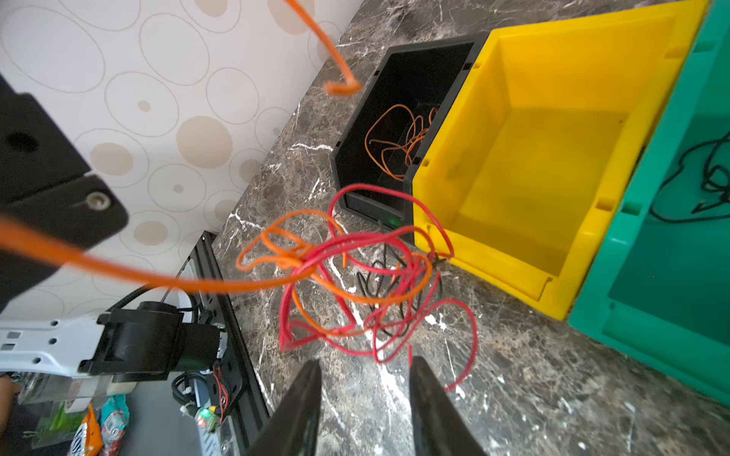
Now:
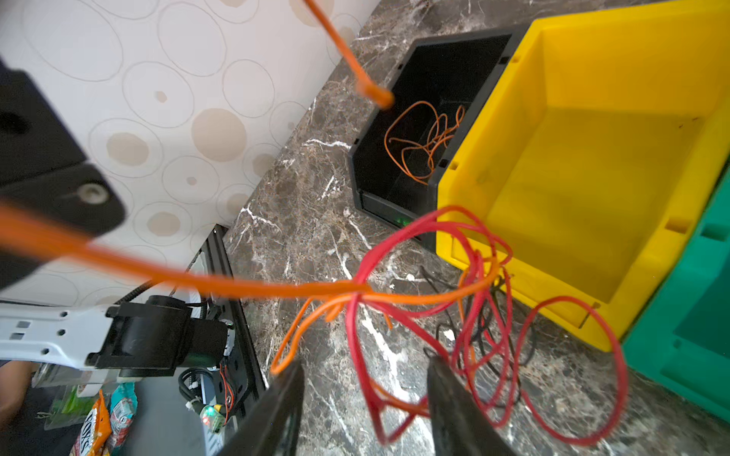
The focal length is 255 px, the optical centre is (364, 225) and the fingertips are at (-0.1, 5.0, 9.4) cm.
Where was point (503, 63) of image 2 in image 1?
[467, 68]
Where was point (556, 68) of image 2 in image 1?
[515, 73]
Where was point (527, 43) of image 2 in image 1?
[487, 50]
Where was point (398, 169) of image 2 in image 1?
[379, 168]
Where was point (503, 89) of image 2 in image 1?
[467, 92]
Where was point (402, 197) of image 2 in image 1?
[384, 194]
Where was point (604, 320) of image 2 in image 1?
[557, 292]
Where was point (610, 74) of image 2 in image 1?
[561, 77]
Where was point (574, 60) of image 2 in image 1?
[529, 65]
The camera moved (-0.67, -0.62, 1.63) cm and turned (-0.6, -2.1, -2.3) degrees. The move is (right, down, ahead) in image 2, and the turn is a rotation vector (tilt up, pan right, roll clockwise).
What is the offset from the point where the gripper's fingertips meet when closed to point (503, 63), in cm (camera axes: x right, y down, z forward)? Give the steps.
Same point in image 1: (467, 68)
Lens distortion: small
Corrected for the turn = (467, 68) rotated by (0.6, 2.1, 2.3) degrees = (485, 66)
Disparity in x = 485 − 503 = -18 px
Pixels from centre = 485 − 364 = 121 px
Depth = (focal length × move right − pixels from centre × move ahead) / disparity = (255 × (-0.67) − 121 × 1.63) / (-18) = (-170.85 − 197.23) / (-18) = -368.08 / (-18) = 20.4 cm
Right of the camera ≈ 11.1 cm
Down from the camera ≈ -12.2 cm
Offset = (right, down, depth) − fingertips = (11.1, -12.2, 20.4) − (-0.1, 5.0, 9.4) = (11.2, -17.2, 11.0) cm
Between the fingers? no
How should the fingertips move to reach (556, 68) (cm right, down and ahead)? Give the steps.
Same point in image 1: (515, 73)
Lens distortion: small
Corrected for the turn = (515, 73) rotated by (0.6, 2.1, 2.3) degrees = (535, 72)
Disparity in x = 535 − 556 = -21 px
Pixels from centre = 535 − 364 = 171 px
Depth = (focal length × move right − pixels from centre × move ahead) / disparity = (255 × (-0.67) − 171 × 1.63) / (-21) = (-170.85 − 278.73) / (-21) = -449.58 / (-21) = 21.4 cm
Right of the camera ≈ 16.1 cm
Down from the camera ≈ -12.4 cm
Offset = (right, down, depth) − fingertips = (16.1, -12.4, 21.4) − (-0.1, 5.0, 9.4) = (16.2, -17.4, 12.0) cm
Between the fingers? no
